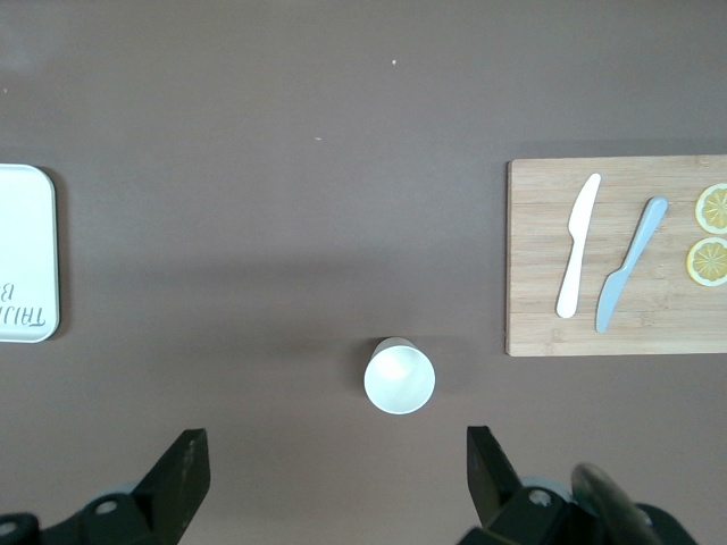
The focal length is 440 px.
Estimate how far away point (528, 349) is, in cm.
53.8
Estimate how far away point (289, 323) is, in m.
0.55
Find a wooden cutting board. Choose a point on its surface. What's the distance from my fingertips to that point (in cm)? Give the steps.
Where the fingertips would meet: at (336, 434), depth ~ 16.4 cm
Wooden cutting board: at (667, 315), depth ~ 53.2 cm
Ahead = object depth - fingertip depth = 53.2 - 16.4 = 36.8 cm
Right of the fingertips ~ 37.9 cm
Down from the fingertips ~ -1.0 cm
Total distance = sqrt(ahead**2 + right**2 + down**2) = sqrt(36.8**2 + 37.9**2 + (-1.0)**2) = 52.8 cm
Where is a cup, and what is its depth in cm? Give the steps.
Location: (400, 374)
Edges: (379, 408), (418, 349)
Apparent size = sqrt((418 - 379)**2 + (408 - 349)**2) = 71 px
Physical size ~ 8.3 cm
Distance from the camera = focal length * physical size / apparent size = 440 * 8.3 / 71 = 51.4 cm
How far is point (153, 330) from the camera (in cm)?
55.7
